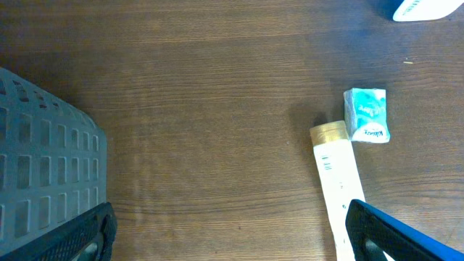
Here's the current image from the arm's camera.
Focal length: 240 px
Estimate the camera's range to the grey perforated basket at <52, 138>. In mm, please.
220 millimeters.
Where does the grey perforated basket at <52, 138> sit, left or right, with respect to the gripper?
Left.
